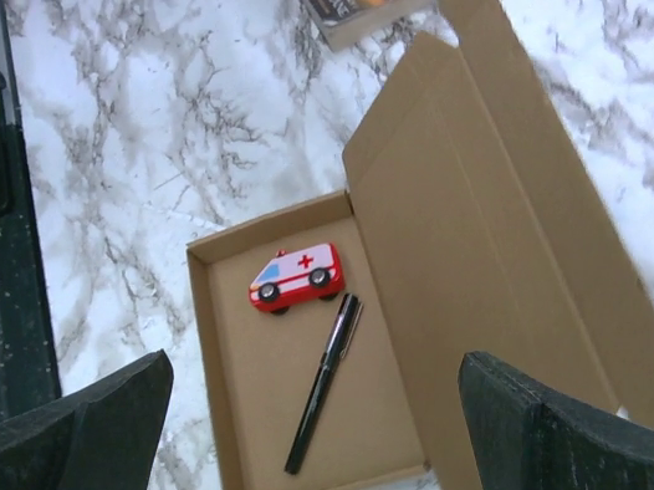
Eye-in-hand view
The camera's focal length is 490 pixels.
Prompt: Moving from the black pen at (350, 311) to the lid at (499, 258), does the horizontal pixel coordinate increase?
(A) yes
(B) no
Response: A

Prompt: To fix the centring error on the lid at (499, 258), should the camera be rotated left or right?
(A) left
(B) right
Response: B

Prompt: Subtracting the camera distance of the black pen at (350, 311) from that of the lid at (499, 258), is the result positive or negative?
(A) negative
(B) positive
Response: A

